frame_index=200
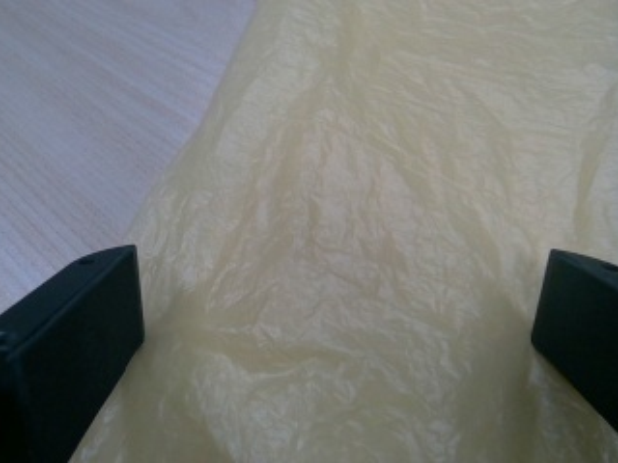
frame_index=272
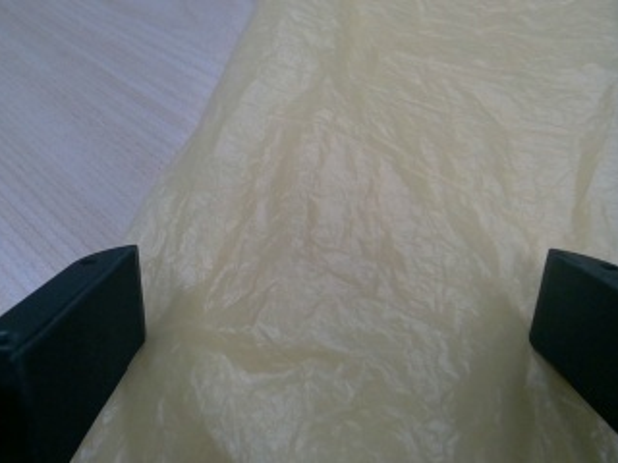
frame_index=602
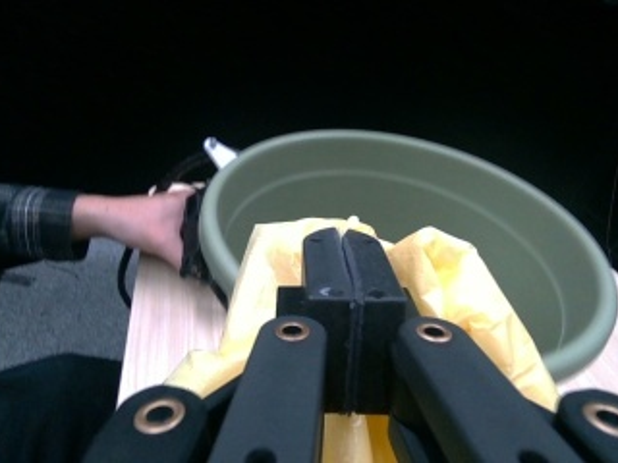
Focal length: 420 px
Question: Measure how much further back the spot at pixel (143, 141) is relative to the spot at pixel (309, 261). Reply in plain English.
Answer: by 115.7 cm

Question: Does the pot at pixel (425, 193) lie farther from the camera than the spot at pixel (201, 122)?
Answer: no

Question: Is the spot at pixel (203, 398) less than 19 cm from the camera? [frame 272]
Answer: yes

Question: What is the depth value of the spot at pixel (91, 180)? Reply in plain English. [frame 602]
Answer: About 130.1 cm from the camera.

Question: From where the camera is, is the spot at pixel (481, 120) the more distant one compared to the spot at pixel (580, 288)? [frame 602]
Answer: yes

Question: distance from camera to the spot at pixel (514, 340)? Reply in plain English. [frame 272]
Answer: It's 10.1 cm away.

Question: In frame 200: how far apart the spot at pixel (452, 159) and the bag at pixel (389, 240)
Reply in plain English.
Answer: The distance is about 3.4 cm.

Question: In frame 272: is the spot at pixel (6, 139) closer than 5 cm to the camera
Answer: no

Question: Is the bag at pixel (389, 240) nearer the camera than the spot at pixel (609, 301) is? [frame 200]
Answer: no

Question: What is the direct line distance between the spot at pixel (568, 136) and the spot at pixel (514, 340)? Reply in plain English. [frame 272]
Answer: Just about 6.9 cm.

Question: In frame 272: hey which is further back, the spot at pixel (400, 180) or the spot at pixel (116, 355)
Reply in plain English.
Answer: The spot at pixel (400, 180), by depth.

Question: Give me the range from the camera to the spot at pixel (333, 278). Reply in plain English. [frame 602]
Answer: Looks like 8.5 cm.

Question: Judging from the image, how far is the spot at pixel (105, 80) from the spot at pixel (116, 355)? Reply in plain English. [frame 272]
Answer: Roughly 9.9 cm.

